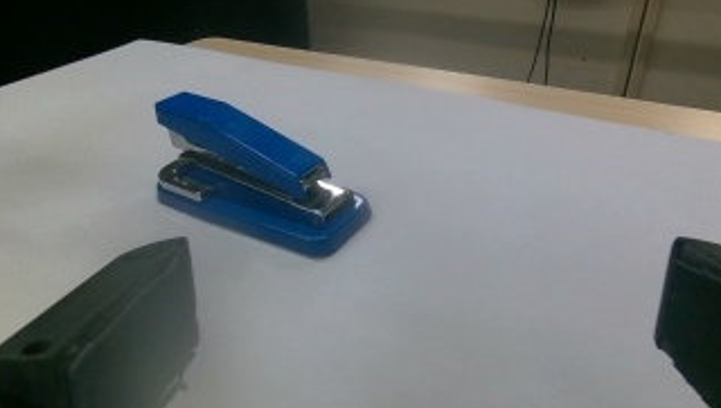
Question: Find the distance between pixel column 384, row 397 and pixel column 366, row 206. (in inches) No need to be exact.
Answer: Somewhere around 4 in.

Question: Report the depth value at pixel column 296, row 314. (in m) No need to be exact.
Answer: Roughly 0.22 m from the viewpoint.

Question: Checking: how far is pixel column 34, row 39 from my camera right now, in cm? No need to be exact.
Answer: Somewhere near 84 cm.

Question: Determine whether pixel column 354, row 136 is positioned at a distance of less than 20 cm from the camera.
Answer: No.

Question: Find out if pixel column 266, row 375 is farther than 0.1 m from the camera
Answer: Yes.

